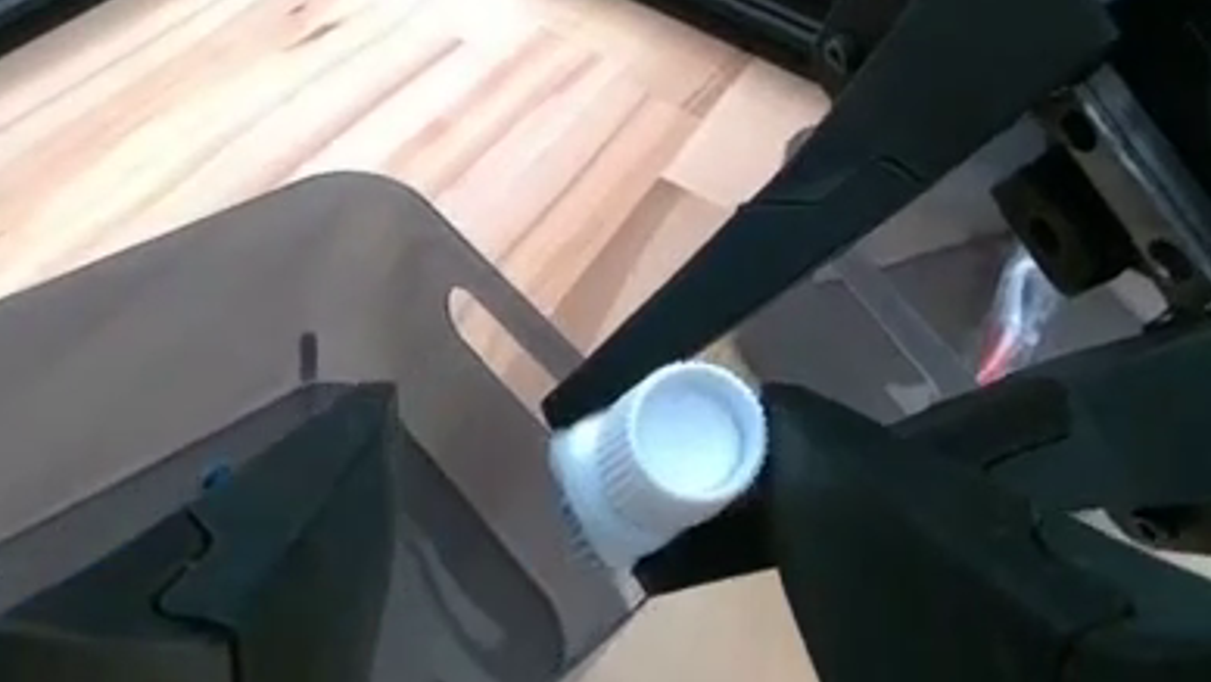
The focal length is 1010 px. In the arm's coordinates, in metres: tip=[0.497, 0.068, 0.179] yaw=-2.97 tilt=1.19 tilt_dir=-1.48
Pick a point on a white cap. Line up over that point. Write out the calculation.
White cap: at (664, 446)
Where the gripper would land: (583, 437)
Error right in the picture: about 0.009 m
Error up in the picture: about -0.002 m
Picture right, in the arm's axes = (cos(yaw), sin(yaw)) = (cos(-2.97), sin(-2.97)) = (-0.985, -0.171)
Picture up, in the arm's axes = (-sin(yaw), cos(yaw)) = (0.171, -0.985)
Move = error right * picture right + error up * picture up = 0.009 * (-0.985, -0.171) + (-0.002) * (0.171, -0.985) = (-0.009, 0.000) m
New position = tip + move = (0.497, 0.068) + (-0.009, 0.000) = (0.488, 0.068) m
Distance to move = sqrt((-0.009)^2 + 0.000^2) = 0.009 m
Lined up before the move (within 0.02 m)? 0.009 < 0.02, so yes
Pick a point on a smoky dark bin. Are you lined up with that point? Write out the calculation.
Smoky dark bin: at (79, 440)
Where the gripper would land: (583, 437)
Error right in the picture: about -0.095 m
Error up in the picture: about 0.099 m
Picture right, in the arm's axes = (cos(yaw), sin(yaw)) = (cos(-2.97), sin(-2.97)) = (-0.985, -0.171)
Picture up, in the arm's axes = (-sin(yaw), cos(yaw)) = (0.171, -0.985)
Move = error right * picture right + error up * picture up = -0.095 * (-0.985, -0.171) + 0.099 * (0.171, -0.985) = (0.111, -0.081) m
New position = tip + move = (0.497, 0.068) + (0.111, -0.081) = (0.608, -0.013) m
Distance to move = sqrt(0.111^2 + (-0.081)^2) = 0.137 m
Lined up (within 0.02 m)? 0.137 >= 0.02, so no
